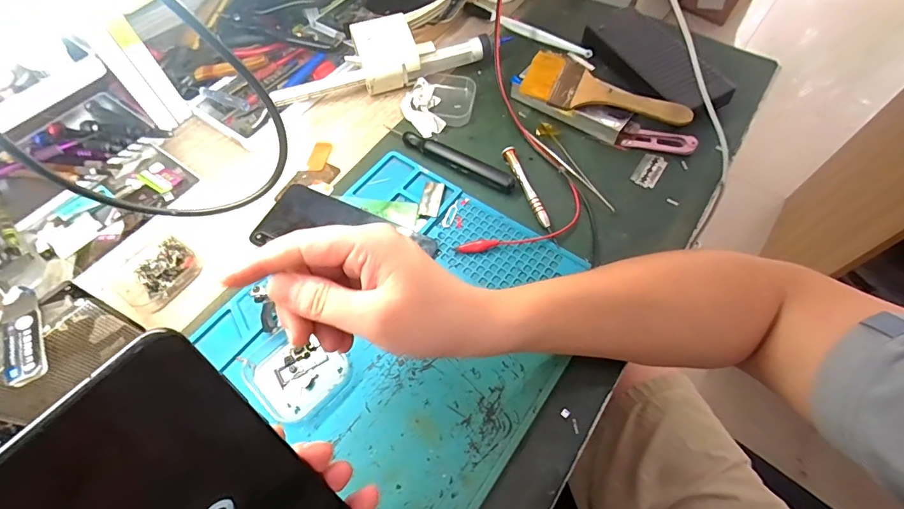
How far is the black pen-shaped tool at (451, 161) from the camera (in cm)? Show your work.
Opposite edges: (401, 135), (515, 187)
Actual size parallel to the image plane ≈ 12.3 cm
Size in the image = sqrt((515 - 401)^2 + (187 - 135)^2) = 125 px
Focal length ≈ 430 px
Depth = focal length * actual size / size in the image = 430 * 12.3 / 125 = 42.3 cm
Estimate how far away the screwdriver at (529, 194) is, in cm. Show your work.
Opposite edges: (506, 147), (549, 233)
Actual size parallel to the image plane ≈ 9.0 cm
Size in the image = sqrt((549 - 506)^2 + (233 - 147)^2) = 96 px
Depth = focal length * actual size / size in the image = 430 * 9.0 / 96 = 40.3 cm
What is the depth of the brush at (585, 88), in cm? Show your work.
Opposite edges: (531, 61), (689, 123)
Actual size parallel to the image plane ≈ 17.0 cm
Size in the image = sqrt((689 - 531)^2 + (123 - 61)^2) = 170 px
Depth = focal length * actual size / size in the image = 430 * 17.0 / 170 = 43.0 cm
